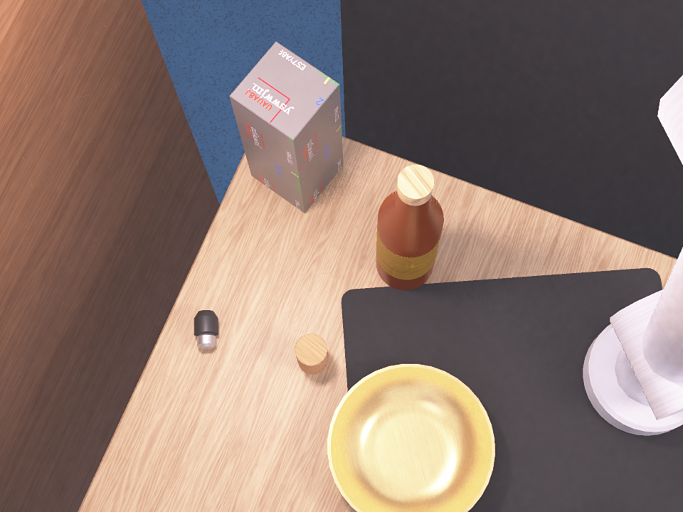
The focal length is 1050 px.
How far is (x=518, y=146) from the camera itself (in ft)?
5.037

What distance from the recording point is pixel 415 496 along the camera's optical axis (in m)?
1.004

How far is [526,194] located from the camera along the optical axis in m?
1.685

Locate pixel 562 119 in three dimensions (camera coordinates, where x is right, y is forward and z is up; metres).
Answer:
(0.297, 1.404, 0.184)

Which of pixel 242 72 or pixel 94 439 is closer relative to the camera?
pixel 94 439

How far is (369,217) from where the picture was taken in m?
1.095

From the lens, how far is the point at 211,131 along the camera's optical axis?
6.939 ft

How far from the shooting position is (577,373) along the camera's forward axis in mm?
1041

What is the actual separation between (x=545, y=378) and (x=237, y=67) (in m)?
1.296

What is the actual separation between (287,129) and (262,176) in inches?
6.76

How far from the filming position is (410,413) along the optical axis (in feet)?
3.375

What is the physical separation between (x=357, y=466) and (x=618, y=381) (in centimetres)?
26.3

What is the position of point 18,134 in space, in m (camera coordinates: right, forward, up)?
(-0.274, 0.887, 0.103)

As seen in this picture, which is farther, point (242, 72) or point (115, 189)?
point (242, 72)

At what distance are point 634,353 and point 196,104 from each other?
1406 millimetres

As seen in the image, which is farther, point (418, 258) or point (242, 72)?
point (242, 72)

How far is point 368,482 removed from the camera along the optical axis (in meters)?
1.006
